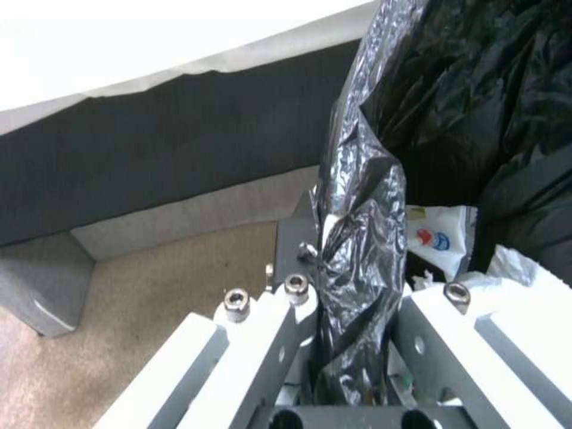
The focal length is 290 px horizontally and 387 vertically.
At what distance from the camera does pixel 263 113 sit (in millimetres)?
280

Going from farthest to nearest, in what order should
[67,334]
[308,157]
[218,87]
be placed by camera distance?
[67,334] → [308,157] → [218,87]

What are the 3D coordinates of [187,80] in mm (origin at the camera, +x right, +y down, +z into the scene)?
(-81, -85, 240)

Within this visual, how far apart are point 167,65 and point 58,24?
0.213 feet

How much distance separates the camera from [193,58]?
20.7cm

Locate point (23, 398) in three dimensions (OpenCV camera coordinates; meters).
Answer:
(-0.393, 0.208, 0.424)

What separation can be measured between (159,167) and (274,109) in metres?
0.129

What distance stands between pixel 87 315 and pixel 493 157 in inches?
22.90

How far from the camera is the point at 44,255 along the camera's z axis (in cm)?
42.2

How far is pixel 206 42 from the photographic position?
204 millimetres

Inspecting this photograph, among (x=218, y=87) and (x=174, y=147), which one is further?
(x=174, y=147)

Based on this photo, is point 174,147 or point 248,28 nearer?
point 248,28

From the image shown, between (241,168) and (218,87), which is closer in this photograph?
(218,87)

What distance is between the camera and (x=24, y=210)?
301 mm

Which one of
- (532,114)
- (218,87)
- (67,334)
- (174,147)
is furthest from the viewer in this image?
(67,334)

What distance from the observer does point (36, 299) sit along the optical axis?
40.6 cm

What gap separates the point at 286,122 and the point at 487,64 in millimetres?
175

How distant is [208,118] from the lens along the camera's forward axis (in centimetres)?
27.1

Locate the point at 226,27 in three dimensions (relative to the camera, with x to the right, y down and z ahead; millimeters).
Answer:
(-41, -100, 201)

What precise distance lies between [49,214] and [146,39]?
22.4 cm

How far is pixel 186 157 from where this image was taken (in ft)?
0.976

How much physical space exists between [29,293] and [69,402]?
13.2 cm

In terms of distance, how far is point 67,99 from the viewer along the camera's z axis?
20.4 centimetres
